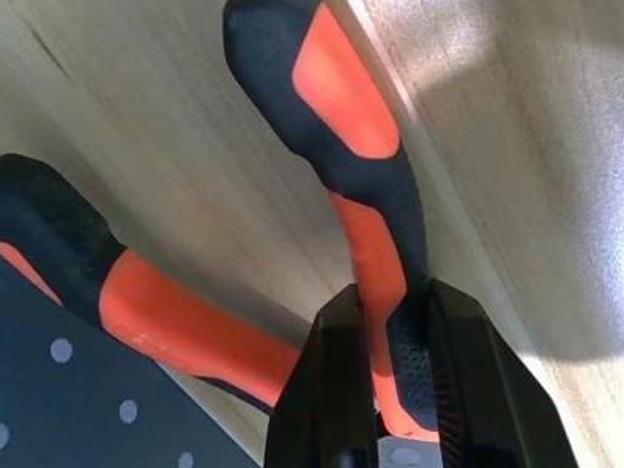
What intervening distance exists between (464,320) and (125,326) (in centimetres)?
8.2

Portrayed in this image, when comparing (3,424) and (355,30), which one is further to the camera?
(3,424)

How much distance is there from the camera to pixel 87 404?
198 millimetres

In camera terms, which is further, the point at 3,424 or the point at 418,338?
the point at 3,424

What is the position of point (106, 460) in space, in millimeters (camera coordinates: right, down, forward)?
(-64, 71, 196)

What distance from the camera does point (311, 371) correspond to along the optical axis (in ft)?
0.331

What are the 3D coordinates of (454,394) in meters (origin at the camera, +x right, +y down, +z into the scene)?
(0.021, 0.024, 0.091)

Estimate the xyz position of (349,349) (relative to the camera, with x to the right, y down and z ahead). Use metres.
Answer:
(0.006, 0.020, 0.106)

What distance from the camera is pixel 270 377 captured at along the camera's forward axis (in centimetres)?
15.6

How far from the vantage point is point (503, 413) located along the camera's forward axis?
0.084 meters

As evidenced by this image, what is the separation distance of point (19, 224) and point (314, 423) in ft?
0.286

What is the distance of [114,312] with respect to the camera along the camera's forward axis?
0.484ft

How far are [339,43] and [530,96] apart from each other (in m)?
0.035

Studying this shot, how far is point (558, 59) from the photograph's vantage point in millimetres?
102

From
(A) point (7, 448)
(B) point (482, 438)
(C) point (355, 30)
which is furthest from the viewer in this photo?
(A) point (7, 448)

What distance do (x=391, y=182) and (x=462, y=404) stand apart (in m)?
0.048

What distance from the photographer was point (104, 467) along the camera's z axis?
0.638 feet

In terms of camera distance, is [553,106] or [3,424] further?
[3,424]

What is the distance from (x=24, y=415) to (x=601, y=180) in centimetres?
16.5

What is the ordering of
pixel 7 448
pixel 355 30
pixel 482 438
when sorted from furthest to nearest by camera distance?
pixel 7 448 > pixel 355 30 > pixel 482 438

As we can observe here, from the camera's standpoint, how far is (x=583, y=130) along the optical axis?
0.108 metres

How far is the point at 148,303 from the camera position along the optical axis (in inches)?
5.89
